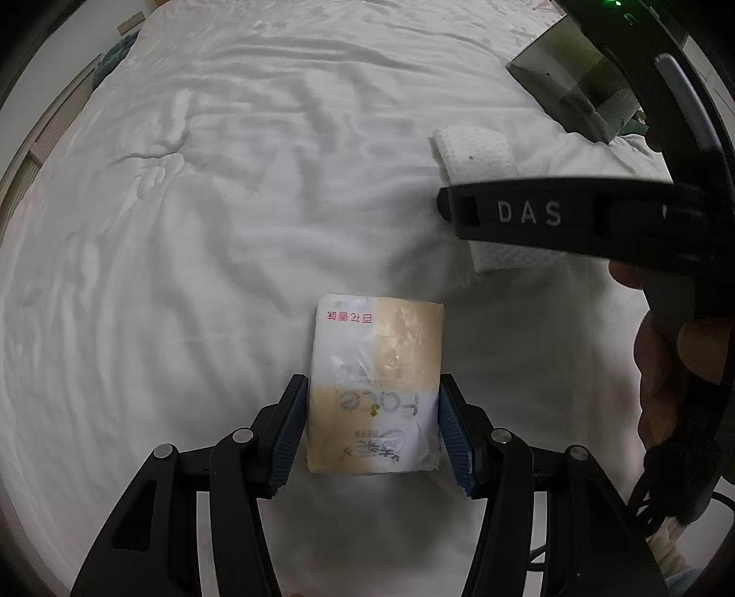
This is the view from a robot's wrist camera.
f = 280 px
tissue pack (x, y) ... column 375, row 386
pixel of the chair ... Not in frame
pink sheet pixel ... Not visible
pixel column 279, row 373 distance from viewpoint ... 12.2 centimetres
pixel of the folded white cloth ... column 478, row 156
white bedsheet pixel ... column 230, row 207
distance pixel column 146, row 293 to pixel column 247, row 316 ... 7.3 centimetres
